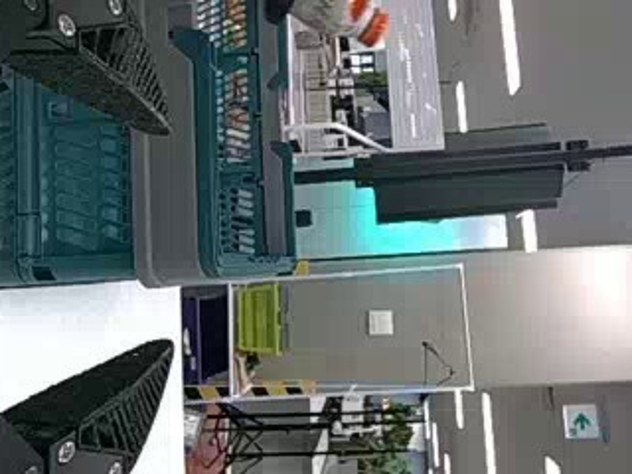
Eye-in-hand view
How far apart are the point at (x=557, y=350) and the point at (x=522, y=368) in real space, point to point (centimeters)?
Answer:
My estimate is 20.1 centimeters.
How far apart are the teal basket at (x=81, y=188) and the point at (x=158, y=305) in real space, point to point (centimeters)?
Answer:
My estimate is 41.2 centimeters.
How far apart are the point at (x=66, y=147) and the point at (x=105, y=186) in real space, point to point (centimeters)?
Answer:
My estimate is 4.4 centimeters.
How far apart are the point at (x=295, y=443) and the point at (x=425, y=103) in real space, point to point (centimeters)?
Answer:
My estimate is 265.0 centimeters.
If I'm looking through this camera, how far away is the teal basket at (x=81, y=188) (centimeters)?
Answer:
Somewhere near 33.3 centimeters.
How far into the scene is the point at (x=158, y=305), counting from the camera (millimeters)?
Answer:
Around 710 millimeters.
